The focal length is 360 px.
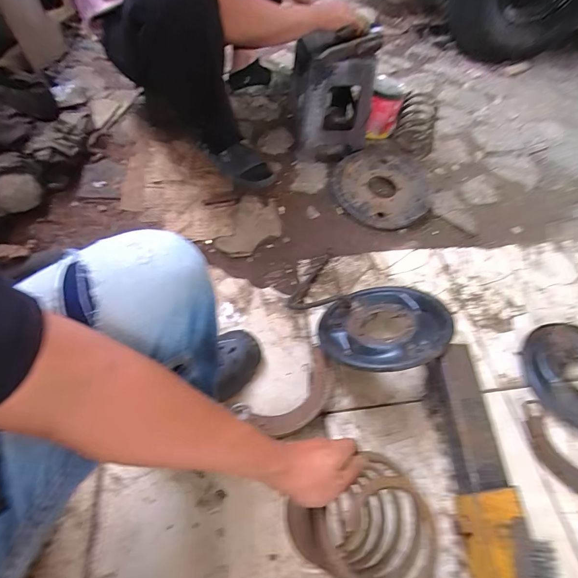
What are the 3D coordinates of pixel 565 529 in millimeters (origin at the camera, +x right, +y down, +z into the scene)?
(496, 429, 636)

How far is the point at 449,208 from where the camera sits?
103.9 centimetres

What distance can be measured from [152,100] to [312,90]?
609 millimetres

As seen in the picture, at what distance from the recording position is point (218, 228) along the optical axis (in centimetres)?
94.7

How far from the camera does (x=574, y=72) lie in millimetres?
1604

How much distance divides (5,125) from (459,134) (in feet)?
4.64

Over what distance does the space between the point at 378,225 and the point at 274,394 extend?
1.828 feet

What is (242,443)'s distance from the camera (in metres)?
0.34

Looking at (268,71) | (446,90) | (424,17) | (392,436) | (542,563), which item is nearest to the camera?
(542,563)

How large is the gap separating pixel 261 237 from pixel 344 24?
0.60 metres

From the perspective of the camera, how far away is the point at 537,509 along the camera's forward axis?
0.66m

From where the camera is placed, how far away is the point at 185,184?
3.355 feet

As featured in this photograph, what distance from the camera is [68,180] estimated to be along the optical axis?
0.97 m

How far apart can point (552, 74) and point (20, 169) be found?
2.11 metres

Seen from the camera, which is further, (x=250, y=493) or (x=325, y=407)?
(x=325, y=407)

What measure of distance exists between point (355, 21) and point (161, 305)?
0.96 metres

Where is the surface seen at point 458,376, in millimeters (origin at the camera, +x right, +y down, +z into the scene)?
(296, 152, 614)

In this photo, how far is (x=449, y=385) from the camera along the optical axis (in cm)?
60.6

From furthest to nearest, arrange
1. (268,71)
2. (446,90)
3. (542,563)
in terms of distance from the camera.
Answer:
(446,90)
(268,71)
(542,563)

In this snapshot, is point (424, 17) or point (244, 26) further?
point (424, 17)

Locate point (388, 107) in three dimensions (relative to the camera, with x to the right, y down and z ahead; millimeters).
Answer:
(321, -587, 1114)

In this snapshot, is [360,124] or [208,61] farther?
[360,124]

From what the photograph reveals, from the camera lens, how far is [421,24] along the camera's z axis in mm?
1671
